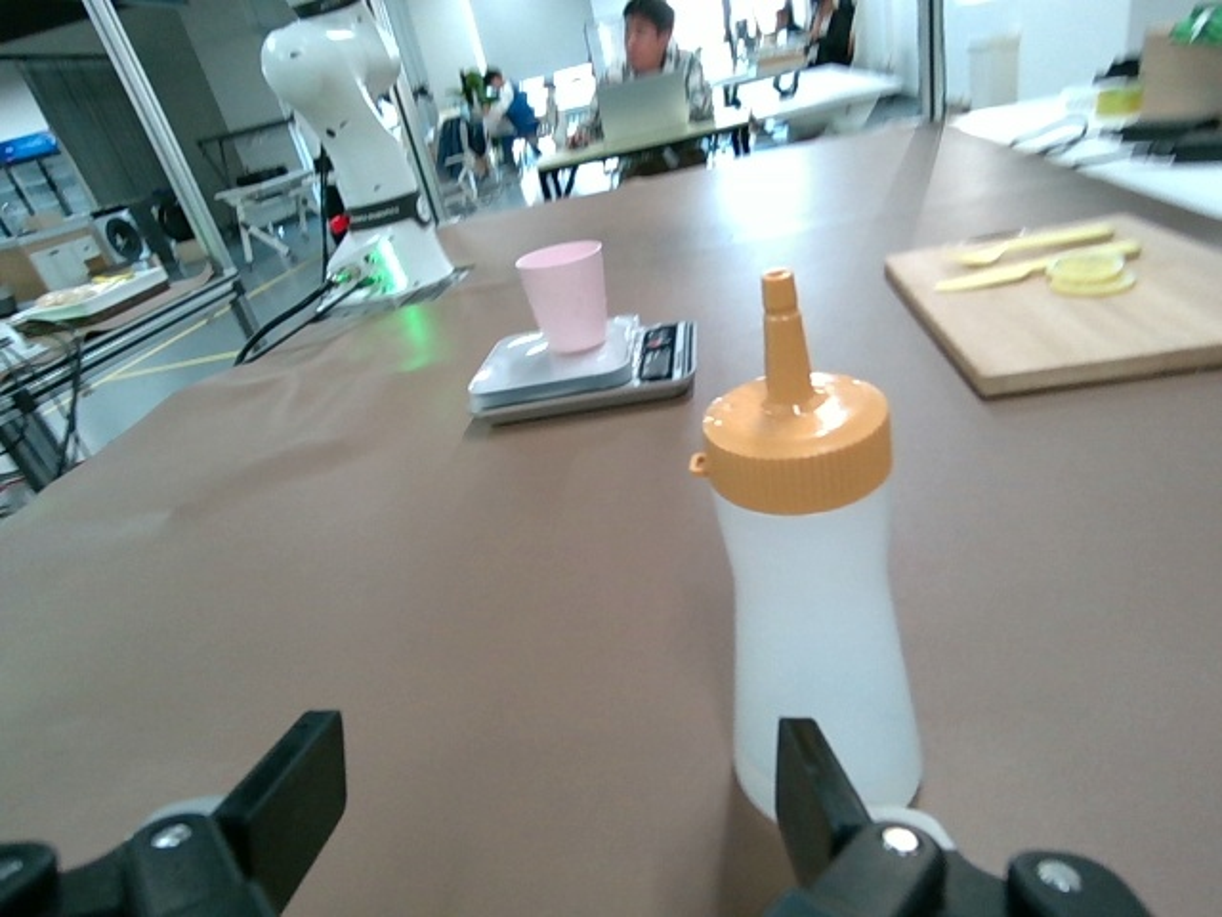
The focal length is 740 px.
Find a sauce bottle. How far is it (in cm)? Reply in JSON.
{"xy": [806, 574], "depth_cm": 21.2}
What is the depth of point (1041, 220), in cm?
83.7
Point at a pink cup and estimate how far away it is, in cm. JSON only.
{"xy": [564, 295], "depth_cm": 62.8}
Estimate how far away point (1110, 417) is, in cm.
46.2
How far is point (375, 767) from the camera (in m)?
0.34
